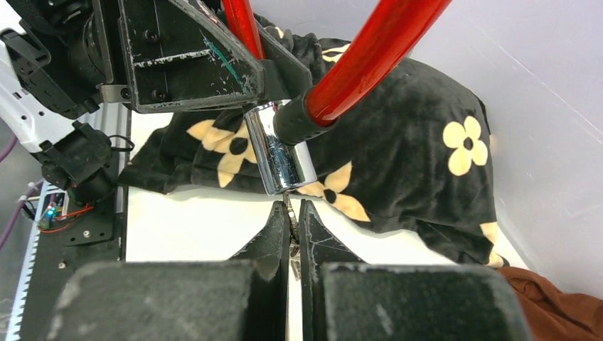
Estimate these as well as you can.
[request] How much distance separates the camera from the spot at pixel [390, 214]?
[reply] 54cm
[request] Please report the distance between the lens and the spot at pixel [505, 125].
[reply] 63cm
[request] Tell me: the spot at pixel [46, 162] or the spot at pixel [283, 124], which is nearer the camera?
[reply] the spot at pixel [283, 124]
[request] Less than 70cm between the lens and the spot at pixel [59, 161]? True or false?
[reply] true
